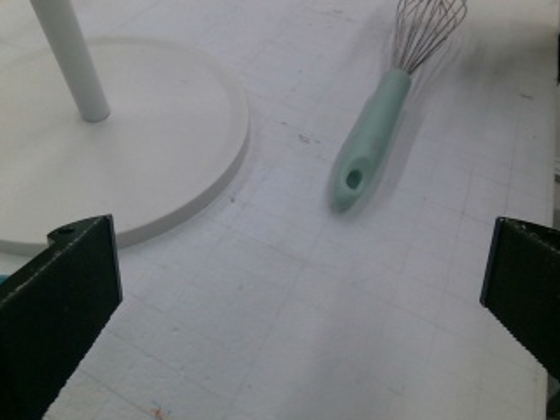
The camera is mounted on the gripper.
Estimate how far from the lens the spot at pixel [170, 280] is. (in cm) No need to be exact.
Somewhere near 19 cm.
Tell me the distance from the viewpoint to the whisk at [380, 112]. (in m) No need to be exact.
It's 0.26 m away.
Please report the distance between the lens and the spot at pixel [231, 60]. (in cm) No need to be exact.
Approximately 32 cm.
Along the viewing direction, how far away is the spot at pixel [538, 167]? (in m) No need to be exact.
I'd estimate 0.27 m.
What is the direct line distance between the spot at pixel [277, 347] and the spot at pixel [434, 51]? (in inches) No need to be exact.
12 in
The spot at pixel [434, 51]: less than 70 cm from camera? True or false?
true
